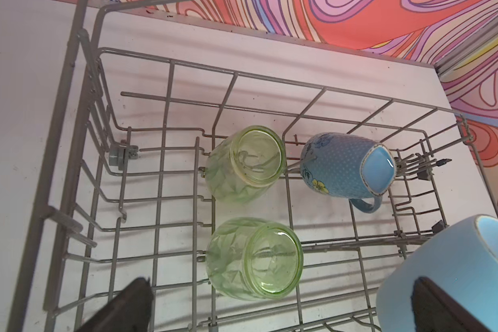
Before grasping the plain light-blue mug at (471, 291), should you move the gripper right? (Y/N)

Y

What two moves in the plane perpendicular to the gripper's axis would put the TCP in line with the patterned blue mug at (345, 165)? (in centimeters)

7.6cm right, 7.0cm down

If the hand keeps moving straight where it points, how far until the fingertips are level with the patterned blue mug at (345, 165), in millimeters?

196mm

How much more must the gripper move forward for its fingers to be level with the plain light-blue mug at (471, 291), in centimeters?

4.5cm

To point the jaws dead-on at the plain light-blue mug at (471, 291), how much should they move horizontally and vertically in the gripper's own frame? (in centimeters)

11.7cm right, 6.2cm down

